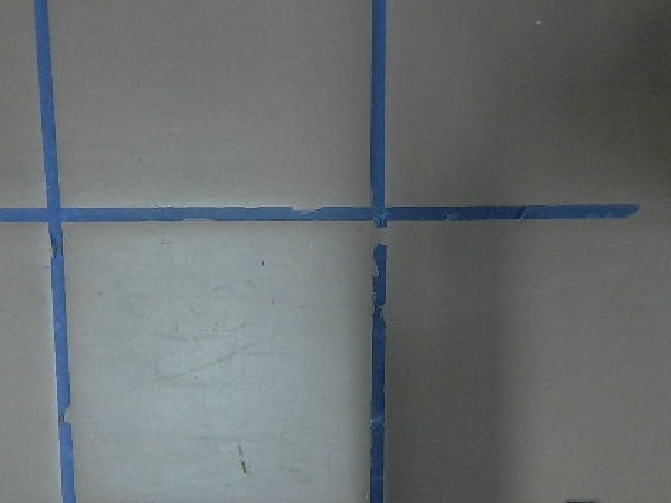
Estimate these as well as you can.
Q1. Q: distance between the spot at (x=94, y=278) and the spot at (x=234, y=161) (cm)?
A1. 13.5 centimeters

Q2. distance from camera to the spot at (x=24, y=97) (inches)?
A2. 18.4 inches

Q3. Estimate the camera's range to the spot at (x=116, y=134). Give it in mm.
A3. 471 millimeters

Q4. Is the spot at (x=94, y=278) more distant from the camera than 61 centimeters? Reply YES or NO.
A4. NO

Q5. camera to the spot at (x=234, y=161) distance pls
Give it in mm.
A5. 474 millimeters

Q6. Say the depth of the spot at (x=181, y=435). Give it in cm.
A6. 49.2 centimeters

